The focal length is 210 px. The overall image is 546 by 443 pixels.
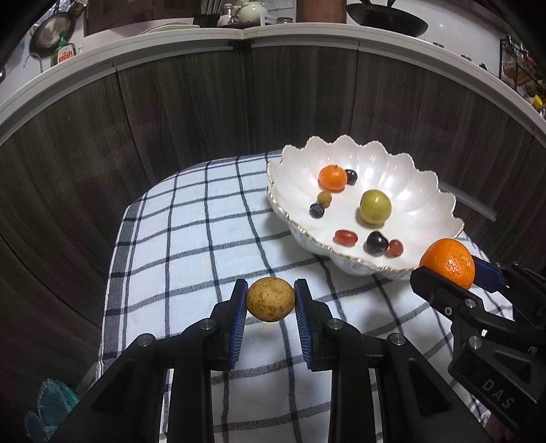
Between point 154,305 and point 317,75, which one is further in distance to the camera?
point 317,75

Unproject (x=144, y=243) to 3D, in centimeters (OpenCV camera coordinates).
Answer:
(-18.2, 1.8, 26.4)

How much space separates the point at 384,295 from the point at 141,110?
1.909 ft

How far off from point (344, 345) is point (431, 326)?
0.655 ft

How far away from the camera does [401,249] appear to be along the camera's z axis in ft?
0.722

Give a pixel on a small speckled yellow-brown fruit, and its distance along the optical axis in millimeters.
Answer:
(270, 299), 102 millimeters

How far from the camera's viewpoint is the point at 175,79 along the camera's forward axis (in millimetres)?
392

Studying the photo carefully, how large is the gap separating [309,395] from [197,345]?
14.2cm

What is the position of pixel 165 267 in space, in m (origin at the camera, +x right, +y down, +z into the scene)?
(-0.132, 0.045, 0.239)

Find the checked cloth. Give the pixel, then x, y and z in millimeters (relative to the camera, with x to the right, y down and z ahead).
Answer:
[191, 239], at (-107, 10, 272)

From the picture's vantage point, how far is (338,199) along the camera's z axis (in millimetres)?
314

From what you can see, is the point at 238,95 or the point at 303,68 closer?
the point at 303,68

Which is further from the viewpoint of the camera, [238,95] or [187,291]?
[238,95]

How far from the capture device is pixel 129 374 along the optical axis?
0.047m

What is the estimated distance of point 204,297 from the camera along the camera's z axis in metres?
0.213

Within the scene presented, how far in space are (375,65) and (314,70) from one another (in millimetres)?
181

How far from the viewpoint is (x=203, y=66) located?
436 millimetres

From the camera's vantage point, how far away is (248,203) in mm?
322

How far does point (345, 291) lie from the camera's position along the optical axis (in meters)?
0.216
